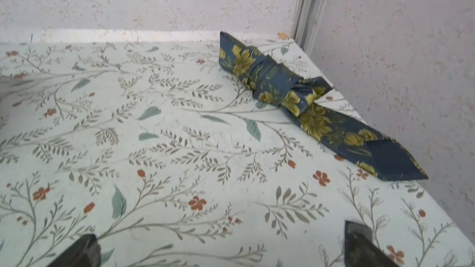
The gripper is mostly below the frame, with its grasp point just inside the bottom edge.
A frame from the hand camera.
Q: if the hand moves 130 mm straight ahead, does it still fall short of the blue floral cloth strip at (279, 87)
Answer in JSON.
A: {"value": true}
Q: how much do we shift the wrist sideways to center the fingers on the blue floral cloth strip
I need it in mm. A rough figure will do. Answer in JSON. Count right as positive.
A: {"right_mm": 70}
